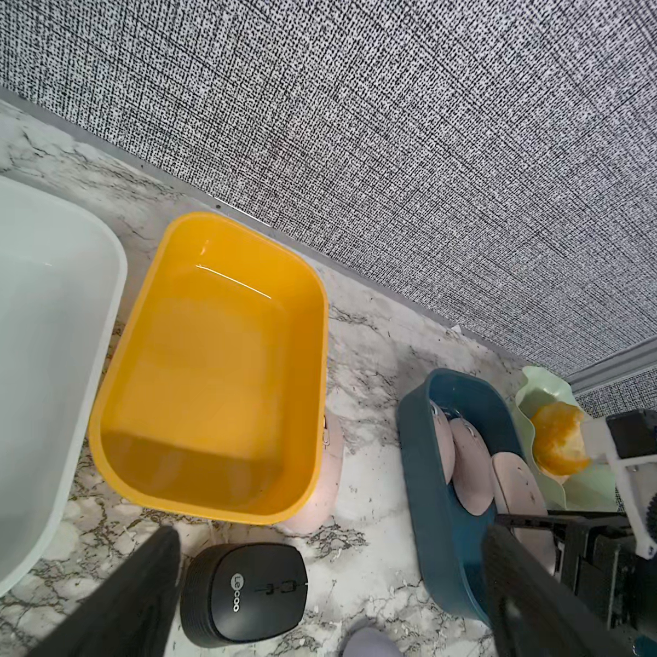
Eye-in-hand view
With respect to the gripper tips, the lateral displacement of the white mouse located at x=474, y=475 is 16.8 centimetres right.
Laterally, the yellow tub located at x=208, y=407 lies away from the gripper tips by 10.0 centimetres left.
To be level with the yellow tub, the gripper must still advance 19.8 centimetres.
